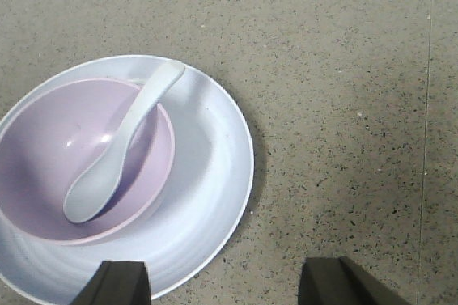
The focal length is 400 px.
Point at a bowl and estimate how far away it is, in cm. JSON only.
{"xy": [38, 137], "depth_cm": 32.5}
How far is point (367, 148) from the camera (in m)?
0.34
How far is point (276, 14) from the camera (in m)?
0.42
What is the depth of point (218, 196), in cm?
32.2
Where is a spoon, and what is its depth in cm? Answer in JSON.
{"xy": [119, 137], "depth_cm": 30.8}
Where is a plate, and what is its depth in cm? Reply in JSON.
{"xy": [208, 203], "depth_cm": 32.2}
